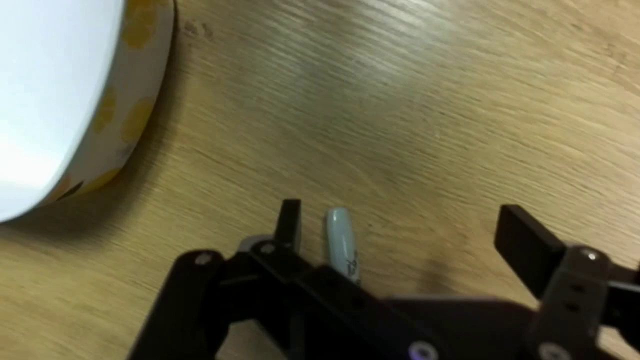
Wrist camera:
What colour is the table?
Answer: The table is a light brown wood colour.
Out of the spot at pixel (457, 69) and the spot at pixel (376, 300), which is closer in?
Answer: The spot at pixel (376, 300).
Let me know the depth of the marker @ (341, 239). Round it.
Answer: 8 inches.
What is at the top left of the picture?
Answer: It is part of a round, bowl-like container with a yellow pattern on its outside.
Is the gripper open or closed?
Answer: The gripper is open, with its fingers spread apart.
